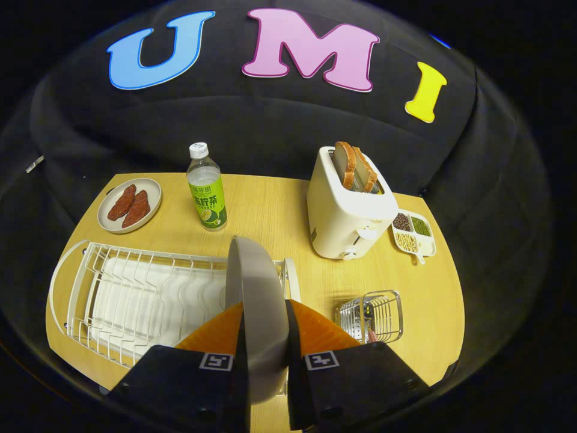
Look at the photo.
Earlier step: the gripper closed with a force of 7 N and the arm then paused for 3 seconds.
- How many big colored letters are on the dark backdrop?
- There are three big letters on the backdrop.
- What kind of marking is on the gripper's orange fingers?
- They have square black-and-white markers on them.
- checking depth order, the white drip tray @ (167, 297) or the round plate @ (129, 204) nearer the camera?
- The white drip tray is in front.
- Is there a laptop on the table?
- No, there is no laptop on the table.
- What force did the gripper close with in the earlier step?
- The gripper closed with a force of 7 N.
